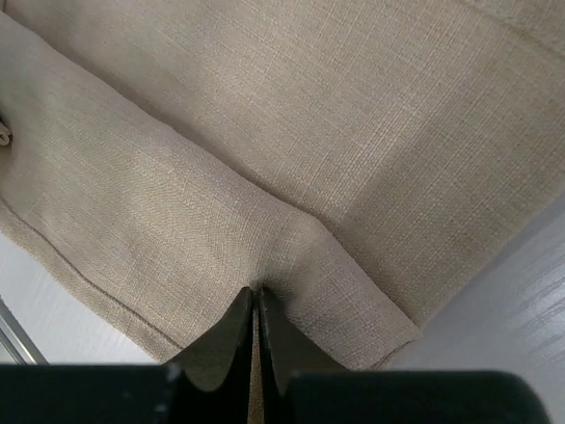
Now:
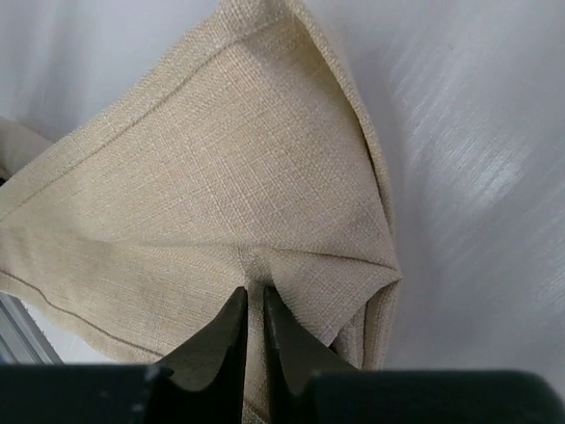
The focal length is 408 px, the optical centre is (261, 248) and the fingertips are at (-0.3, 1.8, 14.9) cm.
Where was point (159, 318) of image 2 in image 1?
[145, 278]
